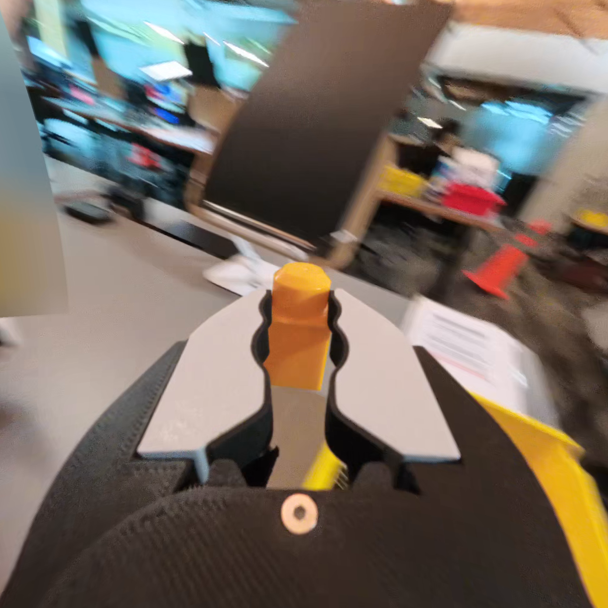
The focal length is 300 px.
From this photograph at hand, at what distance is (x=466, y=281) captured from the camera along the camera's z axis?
2.968 meters

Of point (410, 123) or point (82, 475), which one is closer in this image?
point (82, 475)

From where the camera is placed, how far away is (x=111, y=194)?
0.805m

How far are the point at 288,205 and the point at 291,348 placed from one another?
1.281 ft

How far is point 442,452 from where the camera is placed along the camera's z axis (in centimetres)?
6.5

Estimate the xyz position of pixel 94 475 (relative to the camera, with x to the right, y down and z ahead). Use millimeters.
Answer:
(-42, 34, 58)

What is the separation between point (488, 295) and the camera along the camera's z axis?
2783mm

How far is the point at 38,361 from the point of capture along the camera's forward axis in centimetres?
37.1

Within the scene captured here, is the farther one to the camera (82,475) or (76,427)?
(76,427)

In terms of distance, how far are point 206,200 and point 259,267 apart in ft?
0.656

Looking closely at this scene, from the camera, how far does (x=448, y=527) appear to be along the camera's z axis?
49 millimetres

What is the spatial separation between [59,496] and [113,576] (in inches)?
0.87

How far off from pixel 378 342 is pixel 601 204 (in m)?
4.973

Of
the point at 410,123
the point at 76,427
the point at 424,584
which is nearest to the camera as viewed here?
the point at 424,584

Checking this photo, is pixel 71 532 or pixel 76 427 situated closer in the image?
pixel 71 532

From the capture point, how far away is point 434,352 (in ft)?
1.844

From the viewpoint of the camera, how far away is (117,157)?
326.9 centimetres

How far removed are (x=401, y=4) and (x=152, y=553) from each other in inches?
28.28

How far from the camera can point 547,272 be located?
3.780m

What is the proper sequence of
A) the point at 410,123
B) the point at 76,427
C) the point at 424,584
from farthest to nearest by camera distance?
the point at 410,123 > the point at 76,427 > the point at 424,584

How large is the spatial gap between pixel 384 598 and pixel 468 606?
0.45 inches

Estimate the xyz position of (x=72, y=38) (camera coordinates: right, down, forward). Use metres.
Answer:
(-3.632, -4.196, 4.698)

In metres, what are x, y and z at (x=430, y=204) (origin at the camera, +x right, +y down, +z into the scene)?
(0.694, -0.550, 1.633)
